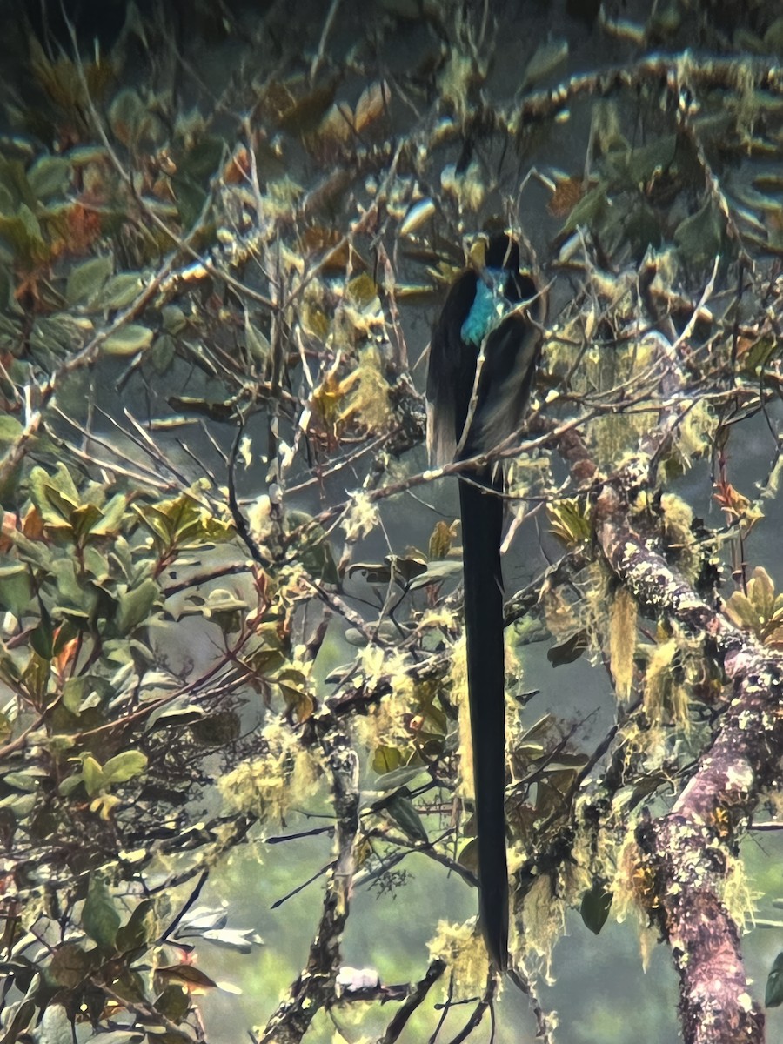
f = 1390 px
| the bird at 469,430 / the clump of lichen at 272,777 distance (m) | 0.4 |
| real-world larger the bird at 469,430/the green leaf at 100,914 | bird |
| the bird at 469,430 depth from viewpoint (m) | 1.6 |
